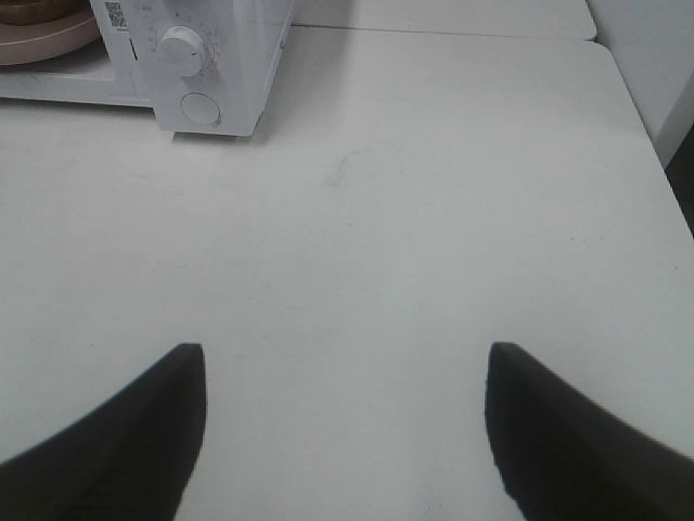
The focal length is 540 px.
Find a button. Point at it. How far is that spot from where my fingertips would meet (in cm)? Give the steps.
Where the fingertips would meet: pixel (348, 380), depth: about 12.0 cm
Button: pixel (201, 109), depth: about 50.3 cm
Ahead = object depth - fingertip depth = 50.3 - 12.0 = 38.3 cm
Right of the fingertips: about -13.5 cm
Down from the fingertips: about -15.2 cm
Distance = sqrt(ahead^2 + right^2 + down^2) = sqrt(38.3^2 + (-13.5)^2 + (-15.2)^2) = 43.4 cm
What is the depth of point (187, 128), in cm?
52.3
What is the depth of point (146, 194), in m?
0.49
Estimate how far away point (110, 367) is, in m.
0.38
